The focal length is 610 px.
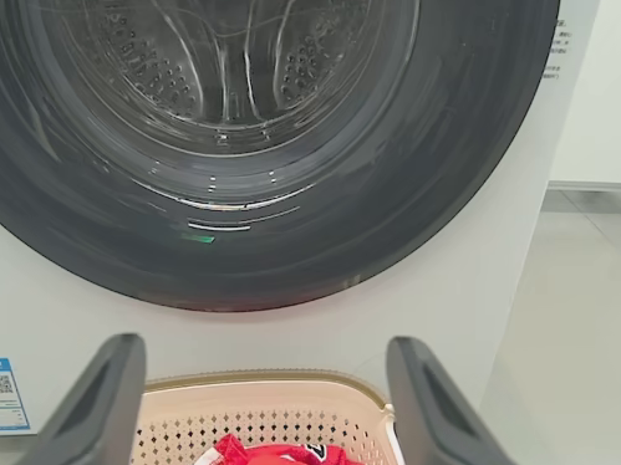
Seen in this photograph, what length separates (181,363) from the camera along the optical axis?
60.7 cm

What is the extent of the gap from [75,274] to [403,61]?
324 millimetres

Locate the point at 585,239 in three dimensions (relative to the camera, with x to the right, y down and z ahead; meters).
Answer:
(0.528, 0.018, 1.195)

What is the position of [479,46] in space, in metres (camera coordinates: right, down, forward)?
(0.120, -0.131, 0.444)

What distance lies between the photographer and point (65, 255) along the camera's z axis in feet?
1.632

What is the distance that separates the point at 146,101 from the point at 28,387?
323mm

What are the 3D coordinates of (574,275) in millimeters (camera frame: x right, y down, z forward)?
(456, 78, 1074)

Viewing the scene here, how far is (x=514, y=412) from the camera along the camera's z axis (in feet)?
2.509

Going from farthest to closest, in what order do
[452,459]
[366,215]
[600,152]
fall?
[600,152] > [366,215] > [452,459]

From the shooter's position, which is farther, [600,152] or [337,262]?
[600,152]

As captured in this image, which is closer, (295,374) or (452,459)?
(452,459)

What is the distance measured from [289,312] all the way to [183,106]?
0.218m

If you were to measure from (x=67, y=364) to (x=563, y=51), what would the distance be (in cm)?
53.0

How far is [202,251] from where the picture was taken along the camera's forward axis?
509 mm

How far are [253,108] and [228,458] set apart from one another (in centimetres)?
31.0

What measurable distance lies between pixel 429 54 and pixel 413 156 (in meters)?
0.077

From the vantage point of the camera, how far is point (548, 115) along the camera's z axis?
51.8 centimetres

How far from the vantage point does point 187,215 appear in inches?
20.12

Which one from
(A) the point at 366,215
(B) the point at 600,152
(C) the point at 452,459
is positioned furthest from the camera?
(B) the point at 600,152

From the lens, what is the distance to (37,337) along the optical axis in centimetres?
57.5

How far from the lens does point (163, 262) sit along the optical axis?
508mm

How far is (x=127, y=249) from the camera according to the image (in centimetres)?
50.1
